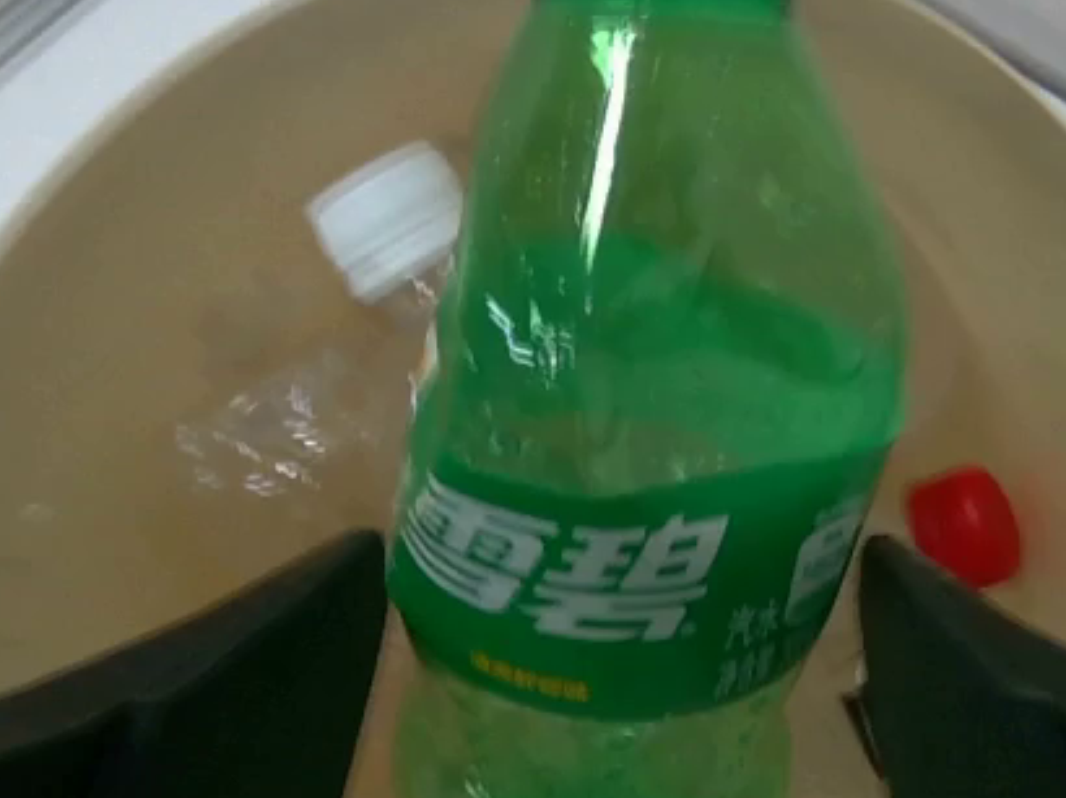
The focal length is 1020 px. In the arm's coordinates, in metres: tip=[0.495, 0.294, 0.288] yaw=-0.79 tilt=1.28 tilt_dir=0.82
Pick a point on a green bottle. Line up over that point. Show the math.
Green bottle: pixel (648, 461)
Where the gripper would land: (617, 554)
Error right in the image: about 0.010 m
Error up in the image: about 0.001 m
Image right, in the arm's axes = (cos(yaw), sin(yaw)) = (cos(-0.79), sin(-0.79)) = (0.704, -0.710)
Image up, in the arm's axes = (-sin(yaw), cos(yaw)) = (0.710, 0.704)
Move = error right * image right + error up * image up = 0.010 * (0.704, -0.710) + 0.001 * (0.710, 0.704) = (0.008, -0.006) m
Goal = tip + move = (0.495, 0.294) + (0.008, -0.006) = (0.503, 0.288) m
Distance to move = sqrt(0.008^2 + (-0.006)^2) = 0.010 m
Lined up to begin with (within 0.02 m)? 0.010 < 0.02, so yes
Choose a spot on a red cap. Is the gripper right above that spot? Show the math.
Red cap: pixel (965, 528)
Where the gripper would land: (617, 554)
Error right in the image: about 0.068 m
Error up in the image: about 0.034 m
Image right, in the arm's axes = (cos(yaw), sin(yaw)) = (cos(-0.79), sin(-0.79)) = (0.704, -0.710)
Image up, in the arm's axes = (-sin(yaw), cos(yaw)) = (0.710, 0.704)
Move = error right * image right + error up * image up = 0.068 * (0.704, -0.710) + 0.034 * (0.710, 0.704) = (0.072, -0.024) m
Goal = tip + move = (0.495, 0.294) + (0.072, -0.024) = (0.567, 0.270) m
Distance to move = sqrt(0.072^2 + (-0.024)^2) = 0.076 m
Lined up (within 0.02 m)? 0.076 >= 0.02, so no
